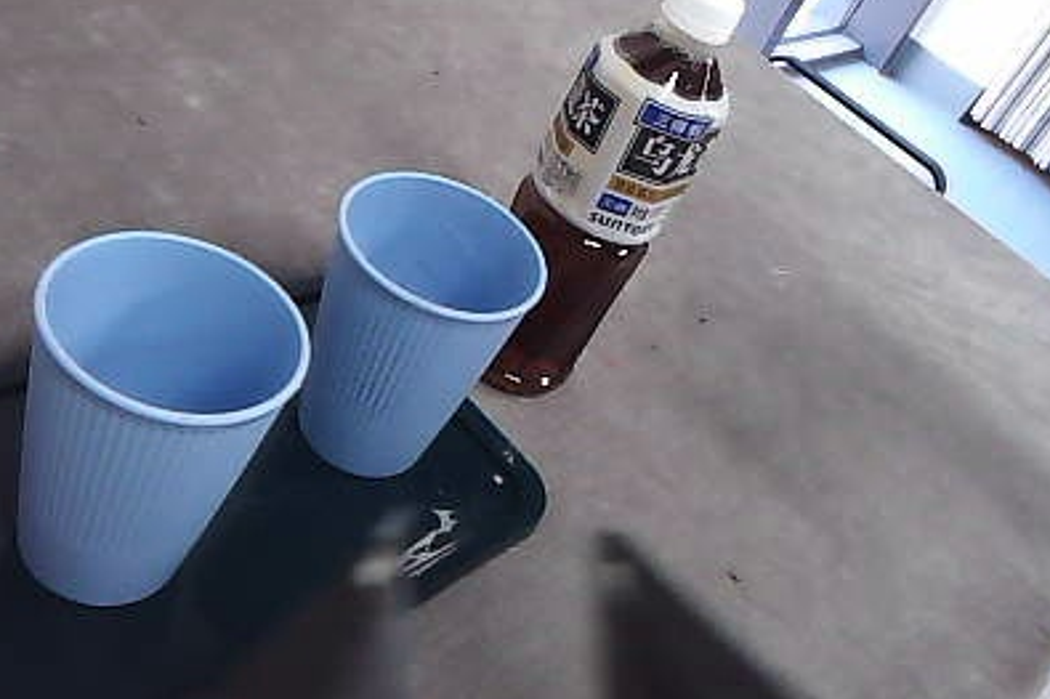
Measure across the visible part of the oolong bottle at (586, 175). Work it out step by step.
Real size ~ 6.2 cm
Edges: (540, 150), (663, 218)
Size in the image = sqrt((663 - 540)**2 + (218 - 150)**2) = 141 px
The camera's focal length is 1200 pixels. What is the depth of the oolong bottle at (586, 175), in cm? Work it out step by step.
Distance from the camera = focal length * real size / size in the image = 1200 * 6.2 / 141 = 52.8 cm
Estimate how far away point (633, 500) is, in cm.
56.7
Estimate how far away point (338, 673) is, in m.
0.092
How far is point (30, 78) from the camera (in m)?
0.625
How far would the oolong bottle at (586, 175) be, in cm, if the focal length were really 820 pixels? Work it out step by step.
Distance from the camera = focal length * real size / size in the image = 820 * 6.2 / 141 = 36.1 cm
